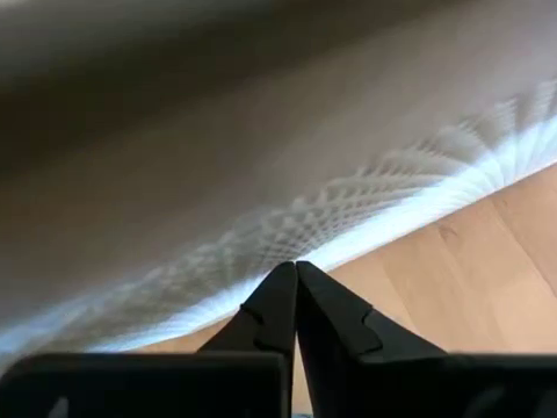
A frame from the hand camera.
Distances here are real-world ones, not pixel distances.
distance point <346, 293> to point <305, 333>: 1.4 centimetres.
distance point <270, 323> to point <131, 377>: 3.5 centimetres.
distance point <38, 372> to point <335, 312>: 5.1 centimetres.
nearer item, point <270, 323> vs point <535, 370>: Point <535, 370>.
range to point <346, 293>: 8.2 centimetres.
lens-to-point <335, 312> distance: 7.2 centimetres.
